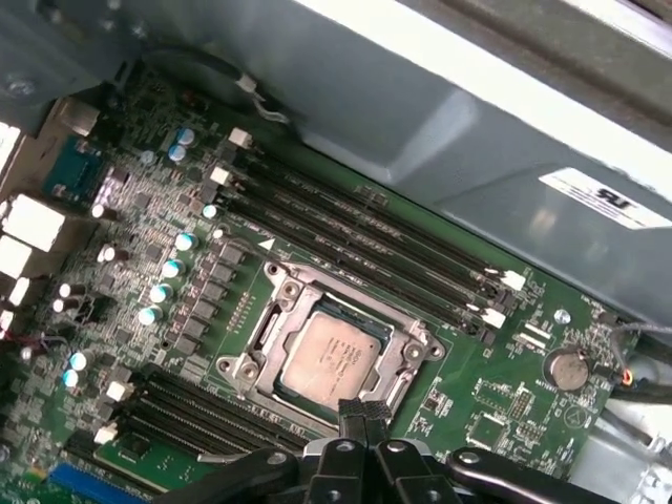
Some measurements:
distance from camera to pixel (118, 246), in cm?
21.1 centimetres
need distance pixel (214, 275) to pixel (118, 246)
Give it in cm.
5.4 centimetres
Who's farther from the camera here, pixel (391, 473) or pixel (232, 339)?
pixel (232, 339)
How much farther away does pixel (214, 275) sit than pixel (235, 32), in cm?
7.8 centimetres
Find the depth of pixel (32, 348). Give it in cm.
20.2 centimetres
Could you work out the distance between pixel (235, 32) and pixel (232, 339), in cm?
14.4 centimetres
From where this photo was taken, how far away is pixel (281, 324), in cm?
20.8 centimetres
